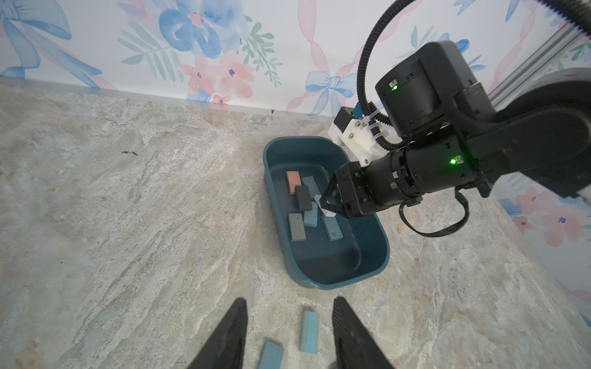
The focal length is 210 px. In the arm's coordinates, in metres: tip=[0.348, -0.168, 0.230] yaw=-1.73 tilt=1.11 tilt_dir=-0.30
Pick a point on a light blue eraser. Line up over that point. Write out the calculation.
Light blue eraser: pixel (308, 340)
Spot straight below the gripper: (246, 331)
Gap right in the image ≈ 0.080 m
Gap up in the image ≈ -0.010 m
Image right, in the arm's axes = (cos(yaw), sin(yaw)) = (cos(-1.73), sin(-1.73)) = (-0.159, -0.987)
Image up, in the arm's axes = (-sin(yaw), cos(yaw)) = (0.987, -0.159)
Move = gap right × image right + gap up × image up = 0.080 × (-0.159, -0.987) + (-0.010) × (0.987, -0.159) = (-0.023, -0.077) m
New position = tip + move = (0.348, -0.168) + (-0.023, -0.077) = (0.325, -0.245) m
Distance to move = √((-0.023)² + (-0.077)²) = 0.080 m
Lined up to begin with (within 0.02 m)? 0.080 ≥ 0.02, so no
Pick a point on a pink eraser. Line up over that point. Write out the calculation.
Pink eraser: pixel (294, 181)
Spot straight below the gripper: (246, 331)
Gap right in the image ≈ 0.062 m
Gap up in the image ≈ 0.222 m
Image right, in the arm's axes = (cos(yaw), sin(yaw)) = (cos(-1.73), sin(-1.73)) = (-0.159, -0.987)
Image up, in the arm's axes = (-sin(yaw), cos(yaw)) = (0.987, -0.159)
Move = gap right × image right + gap up × image up = 0.062 × (-0.159, -0.987) + 0.222 × (0.987, -0.159) = (0.209, -0.096) m
New position = tip + move = (0.348, -0.168) + (0.209, -0.096) = (0.557, -0.264) m
Distance to move = √(0.209² + (-0.096)²) = 0.230 m
Lined up to begin with (within 0.02 m)? 0.230 ≥ 0.02, so no
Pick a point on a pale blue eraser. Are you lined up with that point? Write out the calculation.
Pale blue eraser: pixel (310, 216)
Spot straight below the gripper: (246, 331)
Gap right in the image ≈ 0.090 m
Gap up in the image ≈ 0.157 m
Image right, in the arm's axes = (cos(yaw), sin(yaw)) = (cos(-1.73), sin(-1.73)) = (-0.159, -0.987)
Image up, in the arm's axes = (-sin(yaw), cos(yaw)) = (0.987, -0.159)
Move = gap right × image right + gap up × image up = 0.090 × (-0.159, -0.987) + 0.157 × (0.987, -0.159) = (0.141, -0.114) m
New position = tip + move = (0.348, -0.168) + (0.141, -0.114) = (0.489, -0.282) m
Distance to move = √(0.141² + (-0.114)²) = 0.181 m
Lined up (within 0.02 m)? 0.181 ≥ 0.02, so no
